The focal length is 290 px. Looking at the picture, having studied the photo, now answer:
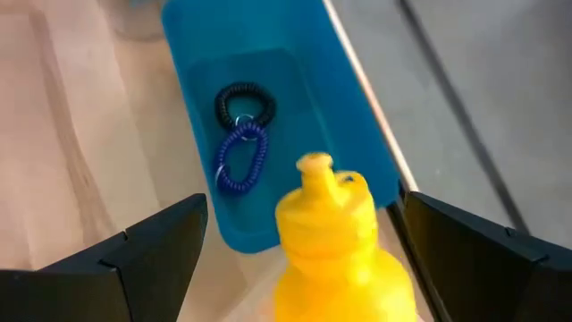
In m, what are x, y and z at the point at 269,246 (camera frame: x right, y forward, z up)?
(-0.009, 0.174, -0.052)

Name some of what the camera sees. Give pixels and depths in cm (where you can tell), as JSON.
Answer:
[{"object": "blue coil ring", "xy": [239, 134]}, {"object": "yellow bottle", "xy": [329, 247], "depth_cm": 12.4}]

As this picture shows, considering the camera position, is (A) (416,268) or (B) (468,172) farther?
(B) (468,172)

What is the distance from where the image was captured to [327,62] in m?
0.25

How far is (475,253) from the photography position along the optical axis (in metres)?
0.07

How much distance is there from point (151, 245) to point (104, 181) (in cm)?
18.7

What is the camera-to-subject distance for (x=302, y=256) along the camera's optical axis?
12.8 cm

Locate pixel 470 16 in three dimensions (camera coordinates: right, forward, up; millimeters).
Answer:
(973, 1505, 745)

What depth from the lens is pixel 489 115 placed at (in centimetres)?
133.7

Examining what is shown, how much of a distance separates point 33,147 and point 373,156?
25.8cm

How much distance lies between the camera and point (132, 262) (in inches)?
2.46

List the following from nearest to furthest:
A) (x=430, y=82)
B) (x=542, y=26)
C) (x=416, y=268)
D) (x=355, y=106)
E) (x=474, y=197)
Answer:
(x=355, y=106), (x=416, y=268), (x=474, y=197), (x=430, y=82), (x=542, y=26)

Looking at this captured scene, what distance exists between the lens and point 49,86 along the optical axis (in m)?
0.23

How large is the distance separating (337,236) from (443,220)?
0.160 ft

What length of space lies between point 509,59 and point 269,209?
70.76 inches

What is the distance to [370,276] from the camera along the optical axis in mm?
134

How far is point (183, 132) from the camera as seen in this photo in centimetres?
24.7

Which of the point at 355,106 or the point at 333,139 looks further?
the point at 333,139
